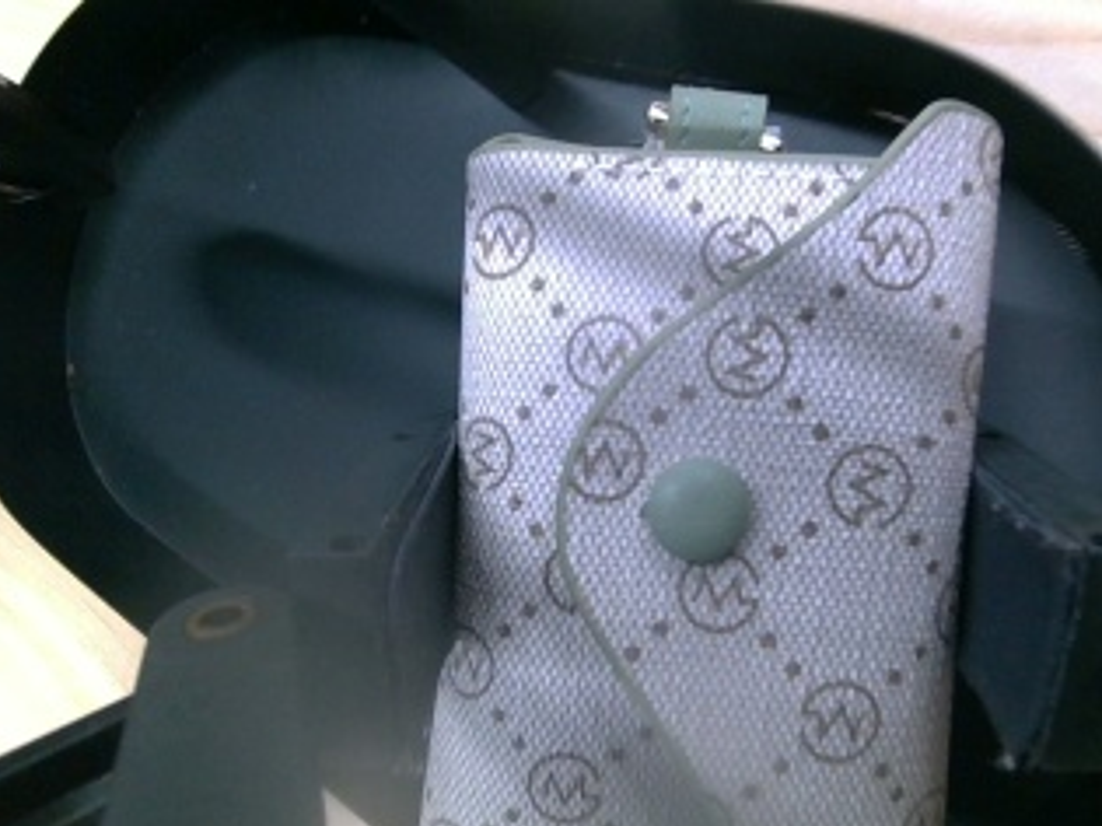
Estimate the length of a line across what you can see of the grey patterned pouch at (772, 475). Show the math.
True size ≈ 5.5 cm
Endpoints: (462, 453), (965, 490)
Size in pixels = sqrt((965 - 462)^2 + (490 - 453)^2) = 504 px
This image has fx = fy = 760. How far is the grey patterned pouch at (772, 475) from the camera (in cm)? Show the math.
Distance from the camera = focal length * true size / size in pixels = 760 * 5.5 / 504 = 8.3 cm
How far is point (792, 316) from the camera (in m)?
0.078
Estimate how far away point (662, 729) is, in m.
0.082
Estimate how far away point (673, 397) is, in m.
0.080
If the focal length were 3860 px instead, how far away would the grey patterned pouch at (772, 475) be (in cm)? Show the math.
Distance from the camera = focal length * true size / size in pixels = 3860 * 5.5 / 504 = 42.1 cm
